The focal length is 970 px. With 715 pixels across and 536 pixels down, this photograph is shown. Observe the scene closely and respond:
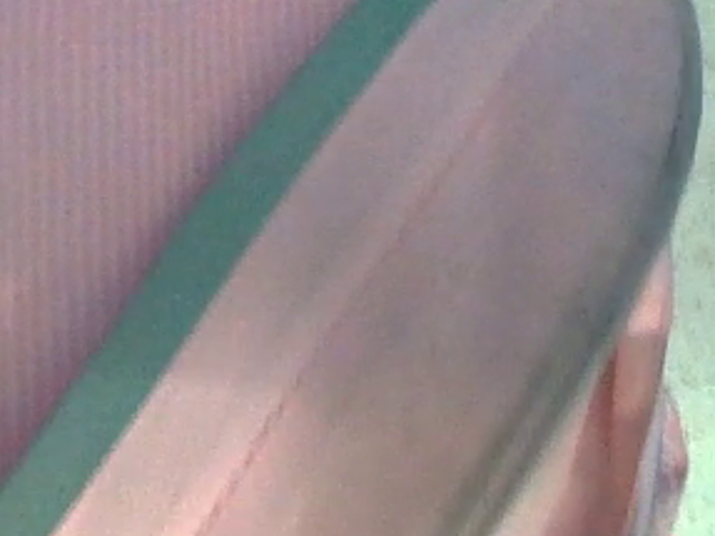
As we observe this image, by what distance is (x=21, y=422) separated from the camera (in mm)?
147

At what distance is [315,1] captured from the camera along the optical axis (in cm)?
16.3

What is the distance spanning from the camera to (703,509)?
35.2cm

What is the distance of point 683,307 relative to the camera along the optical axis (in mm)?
353

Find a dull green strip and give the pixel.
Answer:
[262, 180]
